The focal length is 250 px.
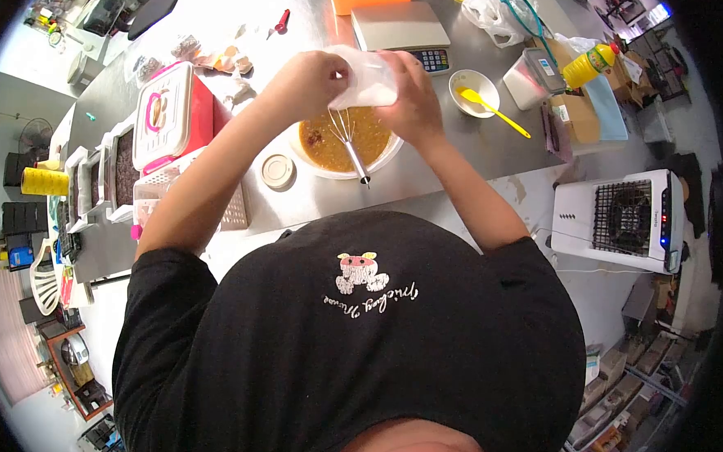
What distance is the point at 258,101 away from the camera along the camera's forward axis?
19.7cm

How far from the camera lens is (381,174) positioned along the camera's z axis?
65.9cm

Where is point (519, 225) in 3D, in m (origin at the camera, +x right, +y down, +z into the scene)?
(0.227, -0.001, 0.310)

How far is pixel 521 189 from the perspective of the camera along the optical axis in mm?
1381

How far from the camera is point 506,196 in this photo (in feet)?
4.576

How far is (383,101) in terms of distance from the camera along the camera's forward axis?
12.65 inches

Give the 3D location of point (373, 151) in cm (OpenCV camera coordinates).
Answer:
(2.6, -15.0, 49.4)

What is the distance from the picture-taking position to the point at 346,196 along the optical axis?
0.636 meters

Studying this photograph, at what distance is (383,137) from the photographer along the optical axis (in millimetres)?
497

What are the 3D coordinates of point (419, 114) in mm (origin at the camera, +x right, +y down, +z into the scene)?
(76, -143, 297)

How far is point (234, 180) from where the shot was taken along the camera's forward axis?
0.217 m

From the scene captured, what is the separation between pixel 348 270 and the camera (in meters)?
0.211
